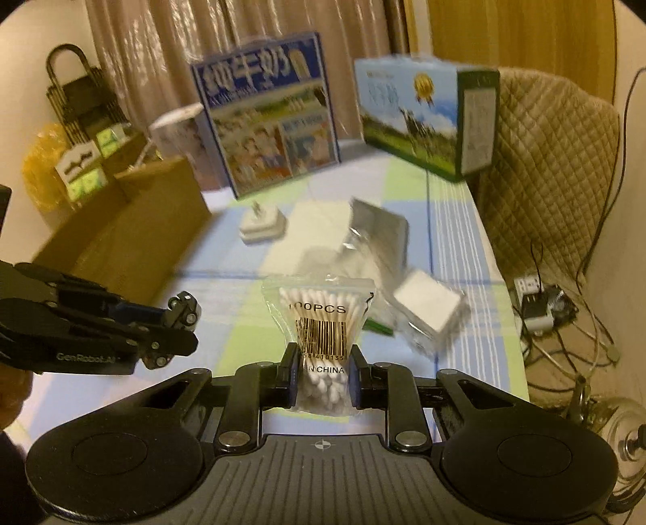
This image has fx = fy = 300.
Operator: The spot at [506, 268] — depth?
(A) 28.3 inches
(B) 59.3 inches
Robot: (A)
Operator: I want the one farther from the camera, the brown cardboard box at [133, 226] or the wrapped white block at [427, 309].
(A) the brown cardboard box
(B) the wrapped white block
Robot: (A)
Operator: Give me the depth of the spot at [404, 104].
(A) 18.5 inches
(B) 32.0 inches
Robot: (A)
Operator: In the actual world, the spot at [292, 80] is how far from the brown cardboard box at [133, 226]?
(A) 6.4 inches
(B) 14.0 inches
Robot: (B)
